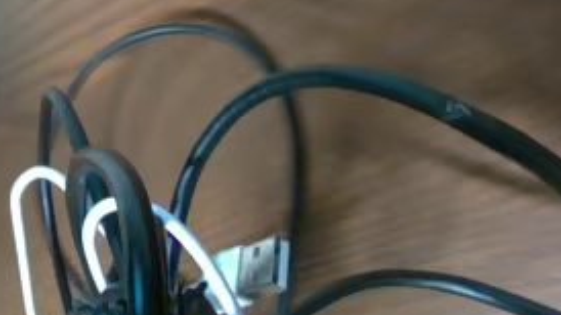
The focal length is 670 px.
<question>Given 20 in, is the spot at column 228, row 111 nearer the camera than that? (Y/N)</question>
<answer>Y</answer>
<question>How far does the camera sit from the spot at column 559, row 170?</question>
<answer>8.5 in</answer>
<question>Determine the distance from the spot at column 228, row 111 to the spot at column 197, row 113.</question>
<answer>0.8 in</answer>
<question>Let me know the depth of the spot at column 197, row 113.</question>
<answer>11.5 in</answer>
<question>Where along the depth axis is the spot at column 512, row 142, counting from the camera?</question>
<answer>8.6 in</answer>
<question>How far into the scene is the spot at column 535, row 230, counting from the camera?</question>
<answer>8.5 in</answer>
